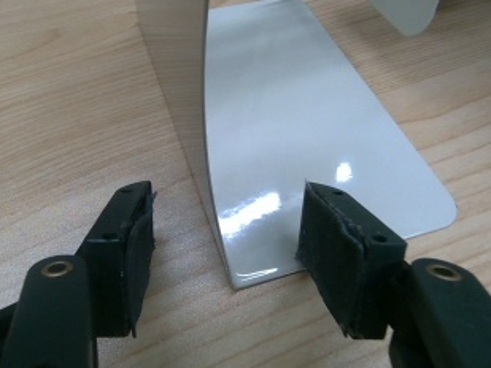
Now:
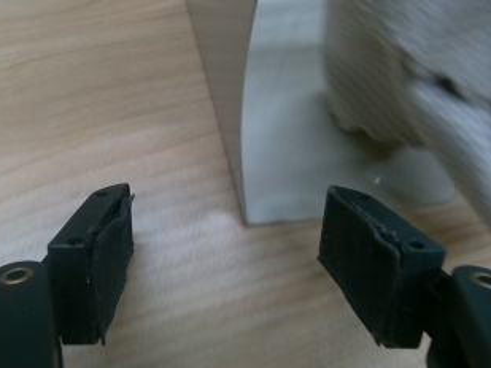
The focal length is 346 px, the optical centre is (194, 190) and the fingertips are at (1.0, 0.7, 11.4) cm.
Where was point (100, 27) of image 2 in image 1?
[59, 68]
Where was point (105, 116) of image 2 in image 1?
[70, 171]
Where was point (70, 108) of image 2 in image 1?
[32, 166]
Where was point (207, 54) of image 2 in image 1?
[169, 88]
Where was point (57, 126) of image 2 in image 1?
[18, 188]
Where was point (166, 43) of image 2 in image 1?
[128, 79]
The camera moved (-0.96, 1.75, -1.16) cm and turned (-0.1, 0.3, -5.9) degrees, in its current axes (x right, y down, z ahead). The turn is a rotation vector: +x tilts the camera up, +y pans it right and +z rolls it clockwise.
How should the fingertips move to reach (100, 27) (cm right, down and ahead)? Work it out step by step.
In image 1: (59, 68)
Lens distortion: small
Without the rotation = (59, 68) rotated by (0.1, -0.3, 5.9) degrees = (70, 54)
Disparity in x = 70 − 100 = -30 px
Pixels from centre = 70 − 194 = -124 px
Depth = (focal length × move right − pixels from centre × move ahead) ÷ disparity = (346 × (-0.96) − (-124) × (-1.16)) ÷ (-30) = (-332.16 − 143.84) ÷ (-30) = -476 ÷ (-30) = 15.9 cm
Right of the camera = (x − centre x) × depth ÷ focal length = (100 − 194) × 15.9 ÷ 346 = -4.3 cm
Down from the camera = (y − centre y) × depth ÷ focal length = (27 − 190) × 15.9 ÷ 346 = -7.5 cm
Offset = (right, down, depth) − fingertips = (-4.3, -7.5, 15.9) − (1.0, 0.7, 11.4) = (-5.3, -8.2, 4.5) cm
Would the fingertips close on that exact spot? no
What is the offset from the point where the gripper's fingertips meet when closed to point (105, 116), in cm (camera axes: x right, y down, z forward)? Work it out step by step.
In image 1: (70, 171)
Lens distortion: small
Without the rotation = (70, 171) rotated by (0.1, -0.3, 5.9) degrees = (71, 158)
Disparity in y = 158 − 116 = 42 px
Pixels from centre = 158 − 190 = -32 px
Depth = (focal length × move down − pixels from centre × move ahead) ÷ disparity = (346 × 1.75 − (-32) × (-1.16)) ÷ 42 = (605.5 − 37.12) ÷ 42 = 568.38 ÷ 42 = 13.5 cm
Right of the camera = (x − centre x) × depth ÷ focal length = (105 − 194) × 13.5 ÷ 346 = -3.5 cm
Down from the camera = (y − centre y) × depth ÷ focal length = (116 − 190) × 13.5 ÷ 346 = -2.9 cm
Offset = (right, down, depth) − fingertips = (-3.5, -2.9, 13.5) − (1.0, 0.7, 11.4) = (-4.5, -3.6, 2.1) cm
Would the fingertips close on that exact spot? no
